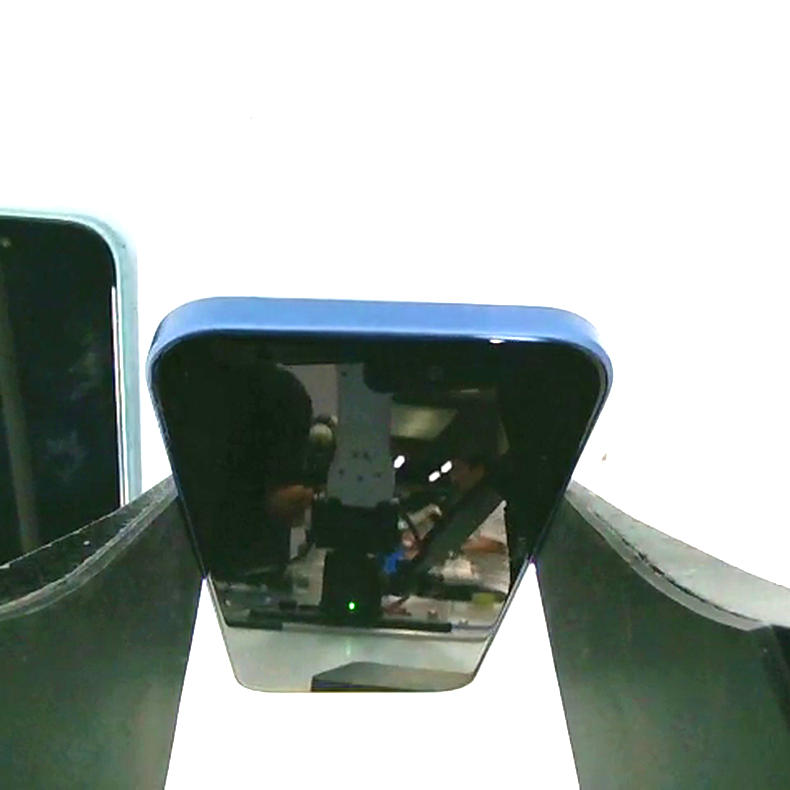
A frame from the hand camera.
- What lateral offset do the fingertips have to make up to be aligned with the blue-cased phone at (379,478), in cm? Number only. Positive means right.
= 0.2
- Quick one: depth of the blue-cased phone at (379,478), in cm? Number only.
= 10.9
